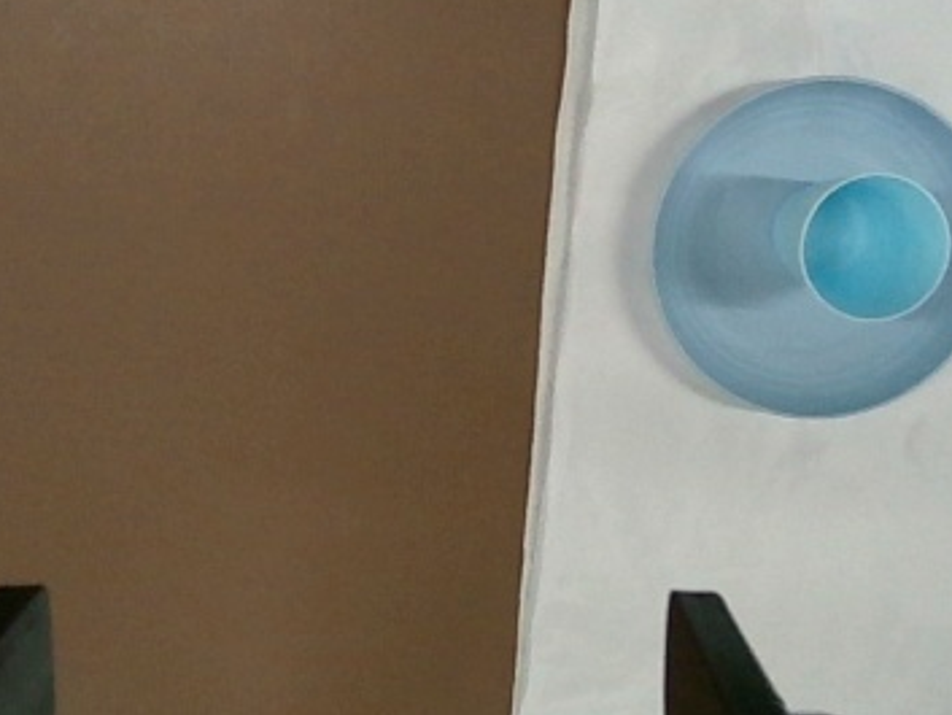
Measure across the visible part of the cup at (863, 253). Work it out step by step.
Physical span ≈ 7.8 cm
Endpoints: (863, 176), (863, 319)
Span in the image = 319 - 176 = 143 px
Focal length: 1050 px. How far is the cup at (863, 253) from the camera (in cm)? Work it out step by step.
Distance = focal length * physical span / span in the image = 1050 * 7.8 / 143 = 57.3 cm
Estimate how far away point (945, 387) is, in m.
0.63
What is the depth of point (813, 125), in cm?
60.6
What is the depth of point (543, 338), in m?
0.63
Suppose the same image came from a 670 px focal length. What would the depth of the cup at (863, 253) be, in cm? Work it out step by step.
Distance = focal length * physical span / span in the image = 670 * 7.8 / 143 = 36.5 cm
